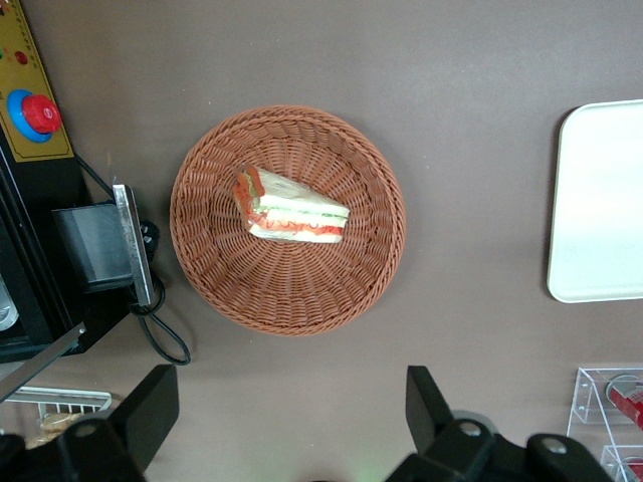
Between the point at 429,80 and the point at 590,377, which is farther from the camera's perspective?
the point at 590,377

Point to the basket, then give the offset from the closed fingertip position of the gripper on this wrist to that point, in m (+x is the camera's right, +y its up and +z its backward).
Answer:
(207, 277), offset (-0.144, 0.010, -0.356)

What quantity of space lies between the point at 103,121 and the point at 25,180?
133mm

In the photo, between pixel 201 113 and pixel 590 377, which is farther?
pixel 590 377

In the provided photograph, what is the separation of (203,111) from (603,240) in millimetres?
560

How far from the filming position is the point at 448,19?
459mm

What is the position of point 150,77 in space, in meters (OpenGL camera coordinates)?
(-0.220, 0.213, -0.489)

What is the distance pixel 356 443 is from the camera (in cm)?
64.2

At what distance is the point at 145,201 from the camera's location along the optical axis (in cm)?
53.6

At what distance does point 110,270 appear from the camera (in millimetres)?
499

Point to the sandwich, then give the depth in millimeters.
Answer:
(292, 208), 425 millimeters

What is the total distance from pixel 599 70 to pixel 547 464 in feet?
1.770

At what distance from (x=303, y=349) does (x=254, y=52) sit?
417 mm

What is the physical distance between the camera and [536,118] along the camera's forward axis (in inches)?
19.13

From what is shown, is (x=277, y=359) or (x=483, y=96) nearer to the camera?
(x=483, y=96)

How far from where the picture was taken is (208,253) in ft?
1.735

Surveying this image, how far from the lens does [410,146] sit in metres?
0.502

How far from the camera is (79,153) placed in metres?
0.519

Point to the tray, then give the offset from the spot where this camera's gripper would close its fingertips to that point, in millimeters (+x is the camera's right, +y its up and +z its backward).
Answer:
(602, 200), offset (379, 113, -347)

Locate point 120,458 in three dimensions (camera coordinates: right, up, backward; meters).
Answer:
(-0.046, -0.048, -0.088)
